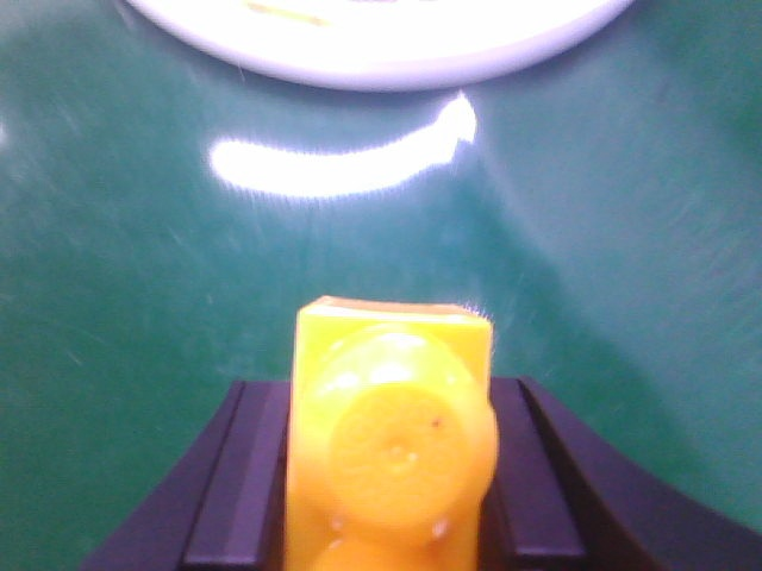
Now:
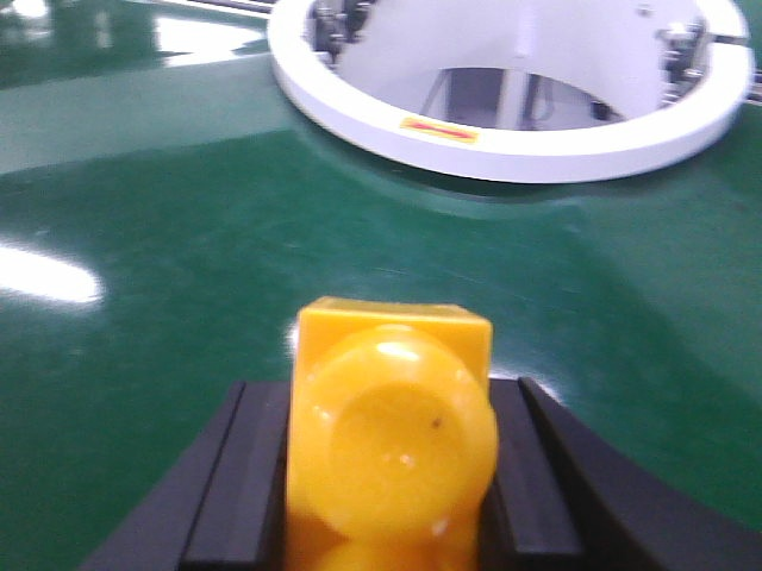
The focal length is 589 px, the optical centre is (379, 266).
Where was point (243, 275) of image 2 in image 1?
[57, 263]
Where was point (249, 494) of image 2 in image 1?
on the gripper
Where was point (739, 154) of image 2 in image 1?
[666, 14]
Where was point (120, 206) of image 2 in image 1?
out of view
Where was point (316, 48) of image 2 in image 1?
out of view
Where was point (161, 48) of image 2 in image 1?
out of view
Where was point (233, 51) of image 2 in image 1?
out of view
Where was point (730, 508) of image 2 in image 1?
hidden
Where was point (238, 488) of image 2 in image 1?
on the gripper
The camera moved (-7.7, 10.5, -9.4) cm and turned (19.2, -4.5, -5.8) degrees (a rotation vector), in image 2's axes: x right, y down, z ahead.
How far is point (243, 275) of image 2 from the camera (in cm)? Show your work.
In image 1: (57, 263)
Lens distortion: small
With the camera's turn undone = (57, 263) rotated by (-19.2, 4.5, 5.8) degrees = (94, 432)
Disparity in y = 432 − 275 = 157 px
Pixels from centre = 432 − 266 = 166 px
Depth = (focal length × move down − pixels from centre × move ahead) ÷ disparity = (589 × 10.5 − 166 × (-9.4)) ÷ 157 = (6184.5 − (-1560.4)) ÷ 157 = 7744.9 ÷ 157 = 49.3 cm
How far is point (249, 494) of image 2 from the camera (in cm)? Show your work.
In image 1: it moves with the camera, so can't triangulate
Depth by eye ≈ 9.7 cm
